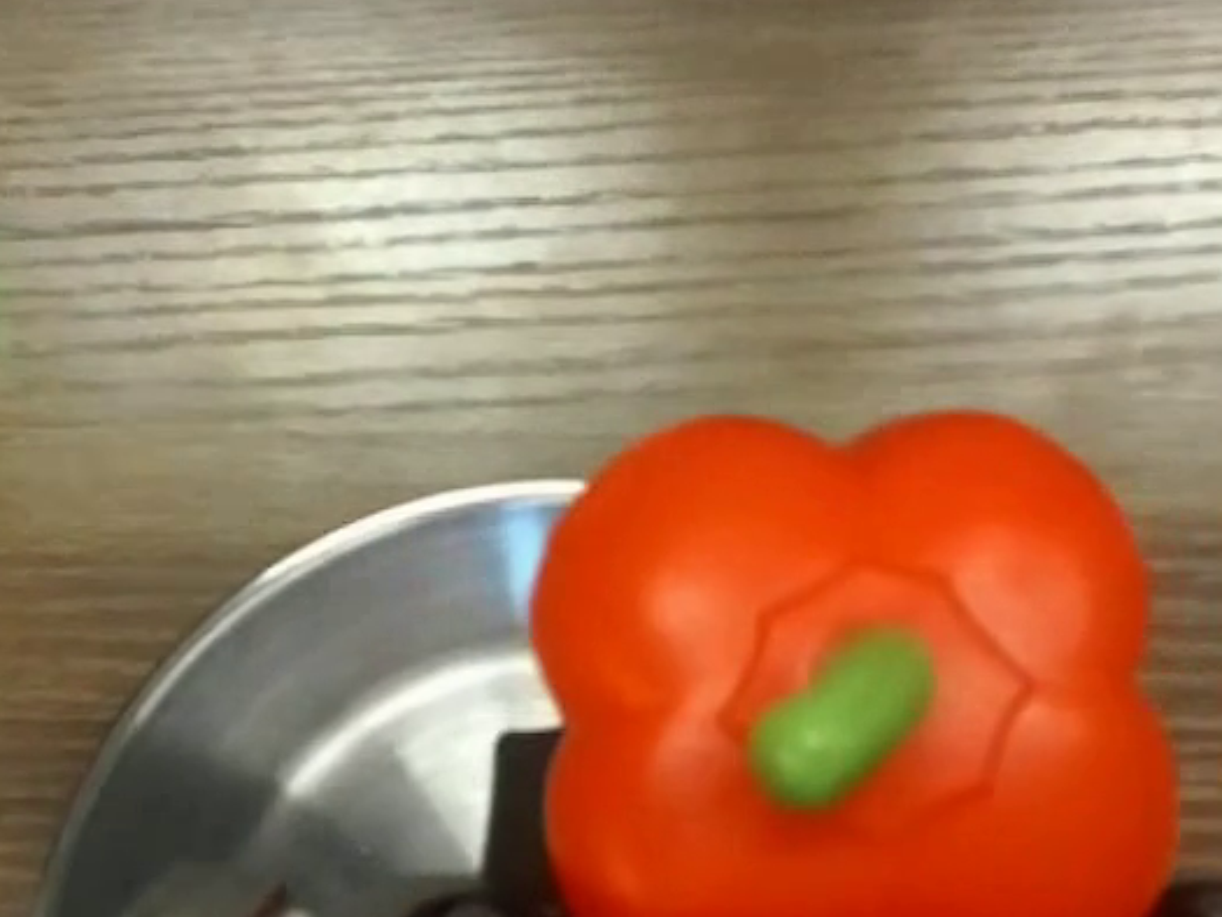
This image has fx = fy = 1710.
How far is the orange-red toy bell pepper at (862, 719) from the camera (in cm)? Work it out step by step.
True size: about 4.1 cm
Endpoints: (563, 743), (1145, 697)
Size in pixels = sqrt((1145 - 563)^2 + (743 - 697)^2) = 584 px
Distance = focal length * true size / size in pixels = 1710 * 4.1 / 584 = 12.0 cm
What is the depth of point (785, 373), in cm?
24.1
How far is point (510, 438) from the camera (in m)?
0.24
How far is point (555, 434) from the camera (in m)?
0.24
